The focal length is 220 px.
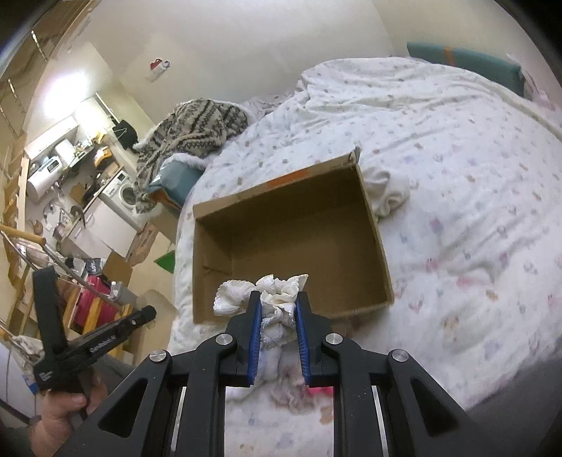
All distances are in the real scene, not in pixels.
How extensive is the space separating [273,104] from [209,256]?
1.309m

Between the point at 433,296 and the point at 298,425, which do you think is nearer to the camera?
the point at 298,425

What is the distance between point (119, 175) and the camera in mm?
2336

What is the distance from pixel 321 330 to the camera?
8.4 cm

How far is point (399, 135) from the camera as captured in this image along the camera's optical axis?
1.583 ft

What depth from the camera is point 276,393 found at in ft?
0.836

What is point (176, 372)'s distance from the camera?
61mm

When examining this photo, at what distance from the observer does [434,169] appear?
343mm

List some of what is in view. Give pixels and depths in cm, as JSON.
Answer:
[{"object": "pink soft toy", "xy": [318, 392], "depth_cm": 23.1}, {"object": "cream frilly scrunchie", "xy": [267, 288], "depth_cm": 13.1}]

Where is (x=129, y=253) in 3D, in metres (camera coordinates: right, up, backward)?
(-1.897, -0.126, -2.269)

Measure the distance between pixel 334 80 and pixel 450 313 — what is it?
4.243ft

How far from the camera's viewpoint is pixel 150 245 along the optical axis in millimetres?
2091

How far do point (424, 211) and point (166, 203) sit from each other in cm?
69.3

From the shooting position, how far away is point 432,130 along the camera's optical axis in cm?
41.5

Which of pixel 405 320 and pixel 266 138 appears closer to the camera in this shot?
pixel 405 320

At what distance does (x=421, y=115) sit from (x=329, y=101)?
44.4 centimetres

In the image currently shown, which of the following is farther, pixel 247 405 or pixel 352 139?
pixel 352 139

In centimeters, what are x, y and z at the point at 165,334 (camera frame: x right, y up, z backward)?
(-73.1, -58.4, -116.5)
